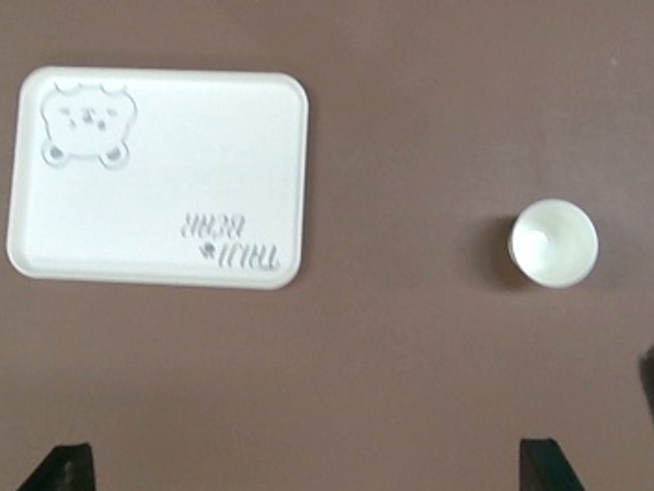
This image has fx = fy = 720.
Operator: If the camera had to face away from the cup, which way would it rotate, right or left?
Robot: Left
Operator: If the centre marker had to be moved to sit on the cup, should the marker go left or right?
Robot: Right
